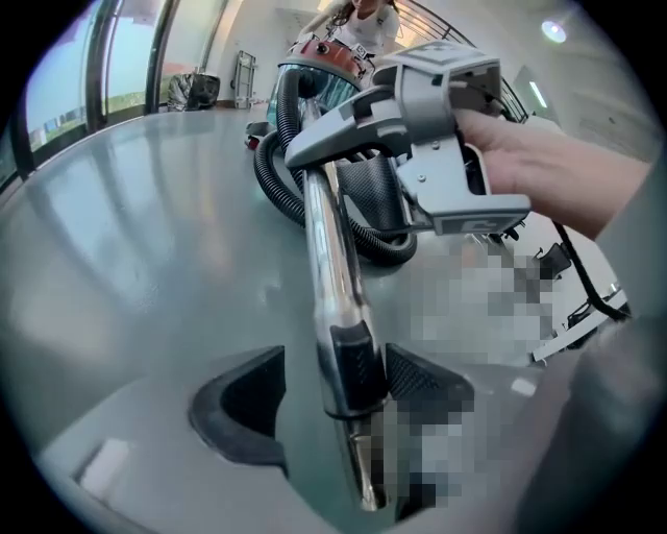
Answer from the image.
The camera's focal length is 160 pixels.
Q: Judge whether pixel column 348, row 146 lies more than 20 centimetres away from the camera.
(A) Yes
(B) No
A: B
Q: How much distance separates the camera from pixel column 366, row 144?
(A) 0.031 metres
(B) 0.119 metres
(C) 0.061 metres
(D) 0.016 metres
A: B
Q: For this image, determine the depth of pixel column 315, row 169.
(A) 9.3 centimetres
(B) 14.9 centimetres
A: B
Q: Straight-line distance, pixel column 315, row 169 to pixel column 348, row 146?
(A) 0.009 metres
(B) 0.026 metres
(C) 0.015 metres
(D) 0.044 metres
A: D
